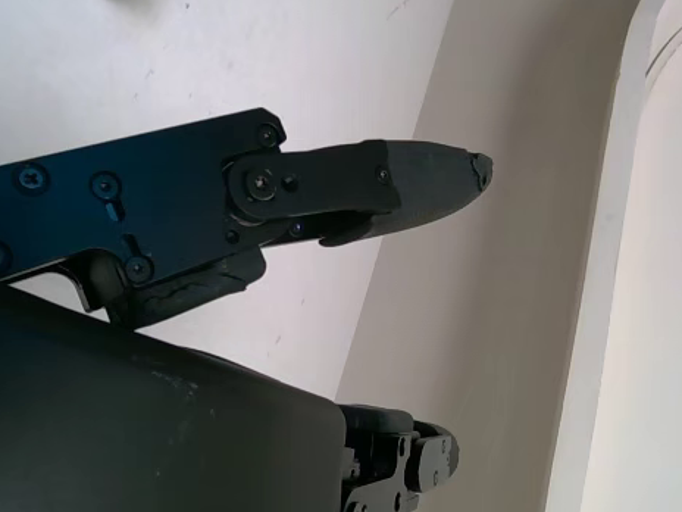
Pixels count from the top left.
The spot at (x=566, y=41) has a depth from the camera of 47.5 inches.
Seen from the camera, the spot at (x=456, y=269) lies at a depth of 41.0 inches.
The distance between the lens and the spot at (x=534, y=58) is 47.7 inches.
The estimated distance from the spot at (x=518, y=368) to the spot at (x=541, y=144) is 17.3 inches.
